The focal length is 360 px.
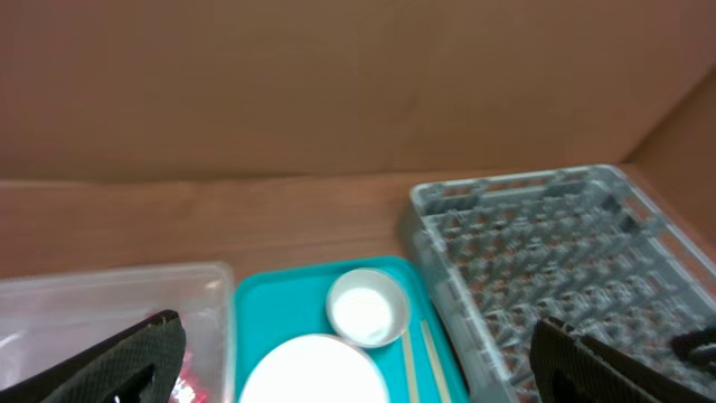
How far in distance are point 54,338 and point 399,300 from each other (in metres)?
0.47

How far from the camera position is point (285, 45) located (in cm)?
52.3

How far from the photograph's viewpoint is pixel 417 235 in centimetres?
61.2

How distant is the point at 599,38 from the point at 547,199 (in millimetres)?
314

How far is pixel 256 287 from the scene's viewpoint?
22.32 inches

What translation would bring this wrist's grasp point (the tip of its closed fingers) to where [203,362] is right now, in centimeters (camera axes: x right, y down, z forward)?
(-20.9, 18.0, 38.9)

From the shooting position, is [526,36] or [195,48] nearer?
[195,48]

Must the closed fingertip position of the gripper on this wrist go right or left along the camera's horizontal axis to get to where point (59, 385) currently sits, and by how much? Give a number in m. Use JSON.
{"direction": "left", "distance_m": 0.047}

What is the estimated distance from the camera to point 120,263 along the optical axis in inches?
21.86

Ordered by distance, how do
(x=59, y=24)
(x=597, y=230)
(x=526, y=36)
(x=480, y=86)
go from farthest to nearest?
(x=597, y=230)
(x=480, y=86)
(x=526, y=36)
(x=59, y=24)

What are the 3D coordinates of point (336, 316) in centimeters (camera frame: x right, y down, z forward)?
(-3.4, 16.9, 54.1)

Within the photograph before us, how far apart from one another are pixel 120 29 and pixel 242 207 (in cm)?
32.2

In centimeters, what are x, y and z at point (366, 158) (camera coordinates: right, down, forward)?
(1.5, -8.9, 73.6)

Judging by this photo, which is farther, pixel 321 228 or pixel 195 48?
pixel 321 228

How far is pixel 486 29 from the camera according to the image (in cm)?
57.1

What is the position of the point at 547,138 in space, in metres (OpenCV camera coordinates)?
(0.424, -0.145, 0.813)

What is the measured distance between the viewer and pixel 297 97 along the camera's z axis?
59.5cm

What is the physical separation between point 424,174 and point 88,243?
2.077ft

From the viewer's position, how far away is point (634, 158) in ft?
3.19

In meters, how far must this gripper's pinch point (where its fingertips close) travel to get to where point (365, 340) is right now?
0.47

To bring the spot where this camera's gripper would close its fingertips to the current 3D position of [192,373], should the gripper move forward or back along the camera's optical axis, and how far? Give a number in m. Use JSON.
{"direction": "forward", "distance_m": 0.377}

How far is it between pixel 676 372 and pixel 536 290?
235 mm

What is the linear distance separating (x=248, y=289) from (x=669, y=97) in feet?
3.15

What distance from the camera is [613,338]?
0.60m

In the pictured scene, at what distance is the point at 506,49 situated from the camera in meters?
0.61

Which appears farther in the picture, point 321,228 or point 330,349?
point 321,228

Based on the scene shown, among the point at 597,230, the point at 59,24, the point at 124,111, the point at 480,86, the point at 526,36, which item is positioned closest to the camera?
the point at 59,24
